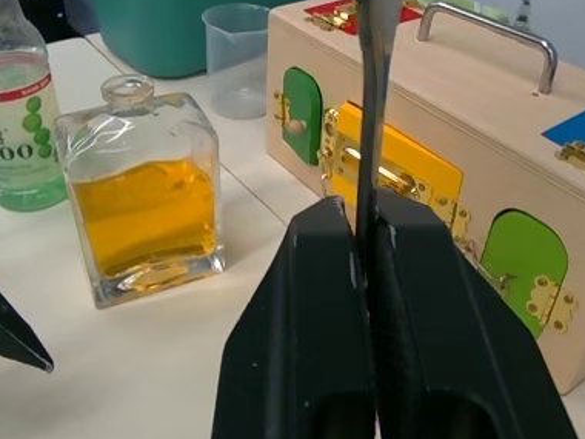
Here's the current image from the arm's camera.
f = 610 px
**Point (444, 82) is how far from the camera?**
About 36.9 centimetres.

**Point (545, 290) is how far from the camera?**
About 32.9 centimetres.

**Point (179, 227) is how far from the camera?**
About 38.0 centimetres.

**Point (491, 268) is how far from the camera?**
About 35.5 centimetres.

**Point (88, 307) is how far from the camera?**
About 39.1 centimetres.

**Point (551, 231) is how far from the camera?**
About 31.4 centimetres.

